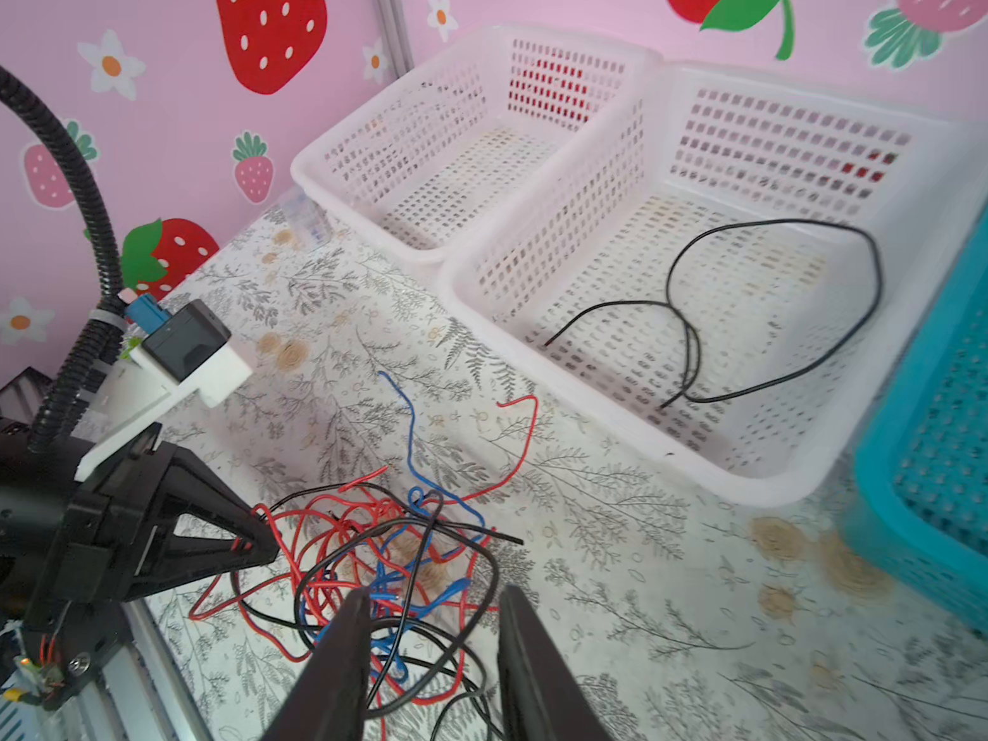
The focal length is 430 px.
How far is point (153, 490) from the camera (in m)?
0.205
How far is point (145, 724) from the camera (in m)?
0.317
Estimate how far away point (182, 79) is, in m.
0.544
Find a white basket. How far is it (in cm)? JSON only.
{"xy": [730, 146], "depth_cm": 41.3}
